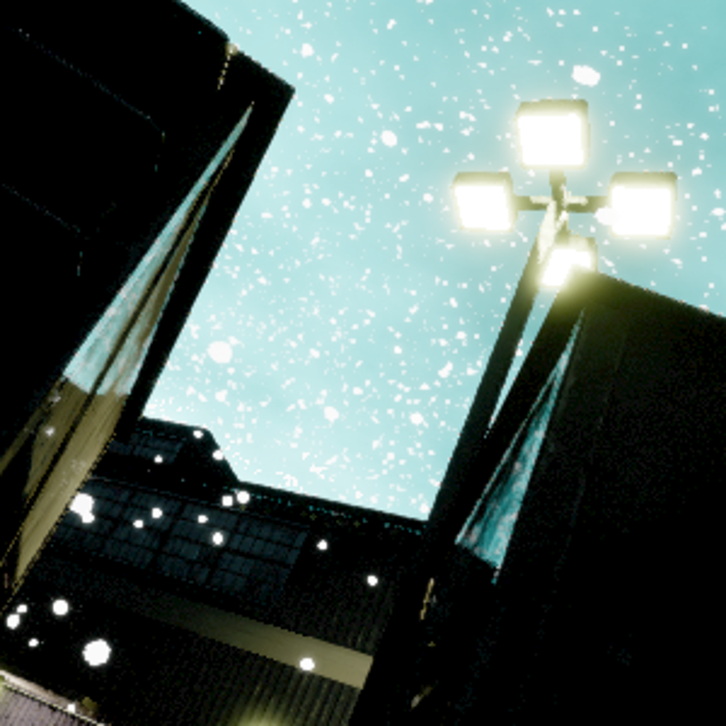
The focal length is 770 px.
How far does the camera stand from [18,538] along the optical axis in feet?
9.29

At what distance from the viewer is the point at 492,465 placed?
3.23m

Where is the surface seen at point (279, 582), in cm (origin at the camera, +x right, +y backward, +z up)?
(-137, -1224, -358)

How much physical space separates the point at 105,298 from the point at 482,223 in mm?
8211

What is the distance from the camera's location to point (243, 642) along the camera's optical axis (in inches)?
454

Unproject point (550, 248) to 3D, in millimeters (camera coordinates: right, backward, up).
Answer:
(2022, -8589, 1205)

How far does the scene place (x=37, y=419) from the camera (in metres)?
1.71

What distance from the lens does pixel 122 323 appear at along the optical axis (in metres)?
2.27

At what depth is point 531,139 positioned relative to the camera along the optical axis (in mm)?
8449

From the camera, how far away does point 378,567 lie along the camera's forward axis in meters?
11.8

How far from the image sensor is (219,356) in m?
3.44

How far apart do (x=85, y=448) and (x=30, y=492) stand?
1.02 metres

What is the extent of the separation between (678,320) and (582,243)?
293 inches

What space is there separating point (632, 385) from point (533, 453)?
346 mm

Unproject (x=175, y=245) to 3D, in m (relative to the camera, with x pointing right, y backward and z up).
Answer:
(-0.57, -2.37, 0.34)

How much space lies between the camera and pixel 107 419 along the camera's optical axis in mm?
3656
